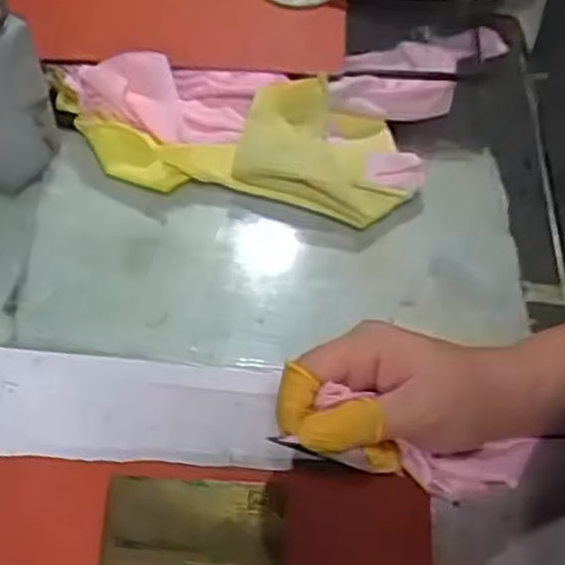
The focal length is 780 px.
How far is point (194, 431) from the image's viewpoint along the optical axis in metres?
0.40

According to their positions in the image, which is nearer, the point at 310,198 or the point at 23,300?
the point at 23,300

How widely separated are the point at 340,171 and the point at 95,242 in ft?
0.53

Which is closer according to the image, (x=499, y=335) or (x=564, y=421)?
(x=564, y=421)

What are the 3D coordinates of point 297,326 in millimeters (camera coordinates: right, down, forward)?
(8, 26, 454)

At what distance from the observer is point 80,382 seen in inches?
16.18

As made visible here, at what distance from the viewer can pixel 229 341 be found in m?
0.44

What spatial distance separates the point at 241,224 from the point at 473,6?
10.06 inches

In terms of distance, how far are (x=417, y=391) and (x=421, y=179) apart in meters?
0.20

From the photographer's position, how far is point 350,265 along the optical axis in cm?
48.3

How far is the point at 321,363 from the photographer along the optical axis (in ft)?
1.18

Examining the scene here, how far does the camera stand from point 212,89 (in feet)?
1.75

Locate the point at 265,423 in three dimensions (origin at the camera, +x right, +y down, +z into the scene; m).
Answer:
(-0.009, 0.073, 0.402)

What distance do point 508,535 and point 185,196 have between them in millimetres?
273

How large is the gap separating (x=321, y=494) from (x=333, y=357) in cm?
7.0

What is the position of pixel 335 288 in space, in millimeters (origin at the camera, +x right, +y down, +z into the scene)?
(30, 4, 470)

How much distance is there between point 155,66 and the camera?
52.4 cm

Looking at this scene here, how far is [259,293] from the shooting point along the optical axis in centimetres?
46.4

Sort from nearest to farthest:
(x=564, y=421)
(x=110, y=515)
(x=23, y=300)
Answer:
(x=110, y=515), (x=564, y=421), (x=23, y=300)

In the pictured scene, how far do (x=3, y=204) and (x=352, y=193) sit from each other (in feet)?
0.73

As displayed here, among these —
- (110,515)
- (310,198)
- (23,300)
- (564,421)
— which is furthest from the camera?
(310,198)

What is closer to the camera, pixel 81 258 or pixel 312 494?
pixel 312 494

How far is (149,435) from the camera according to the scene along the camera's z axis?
0.40 meters
